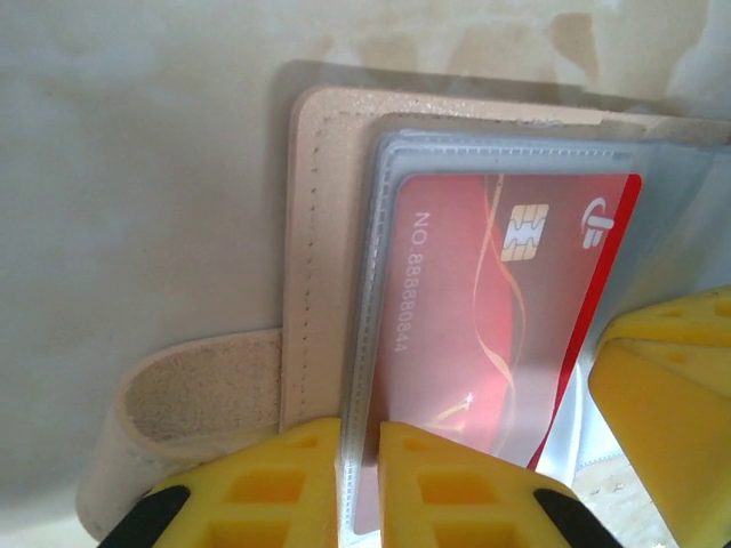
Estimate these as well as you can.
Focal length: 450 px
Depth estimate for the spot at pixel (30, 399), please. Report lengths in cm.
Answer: 6.9 cm
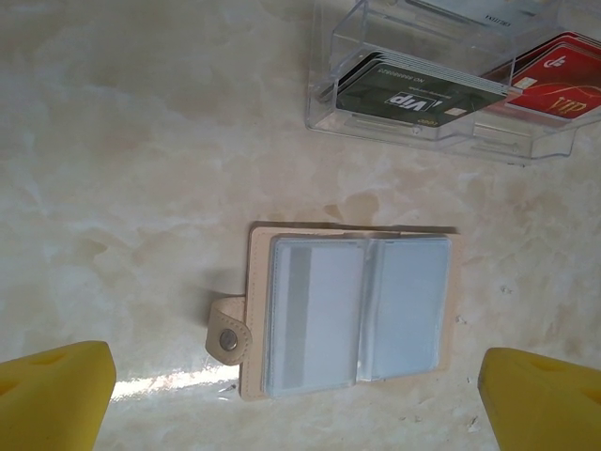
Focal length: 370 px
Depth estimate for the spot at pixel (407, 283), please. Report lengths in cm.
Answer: 24.7 cm
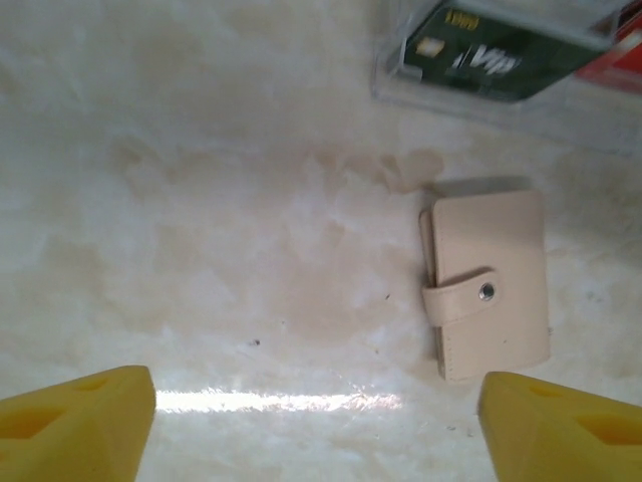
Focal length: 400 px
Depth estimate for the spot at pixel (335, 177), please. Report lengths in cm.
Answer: 21.0 cm
